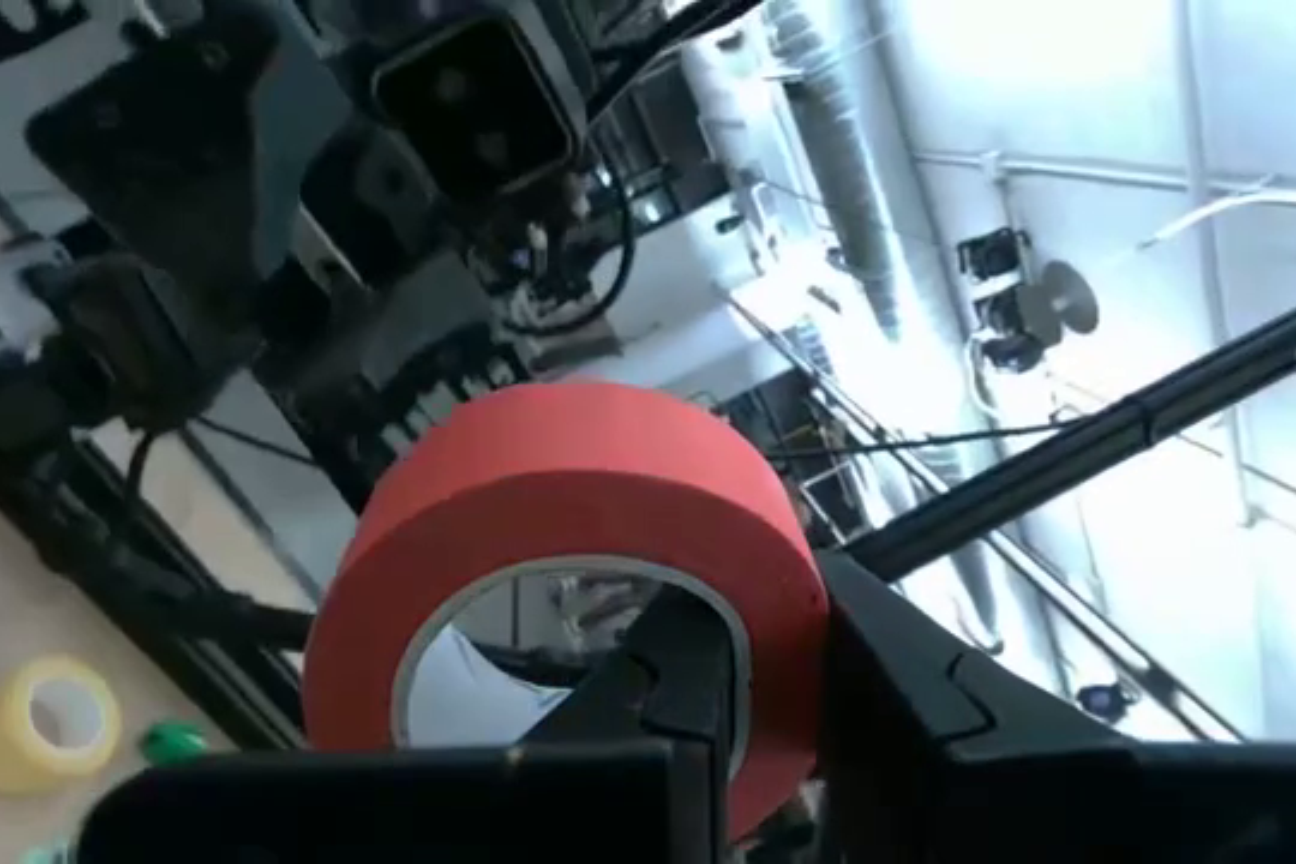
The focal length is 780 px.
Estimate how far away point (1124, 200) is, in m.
3.019
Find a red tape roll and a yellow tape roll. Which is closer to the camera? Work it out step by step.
Red tape roll: at (567, 469), depth ≈ 7.5 cm
Yellow tape roll: at (44, 728), depth ≈ 37.6 cm
Compare the depths: 7.5 < 37.6
Closer: red tape roll
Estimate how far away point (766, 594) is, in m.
0.083
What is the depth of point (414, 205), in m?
0.221
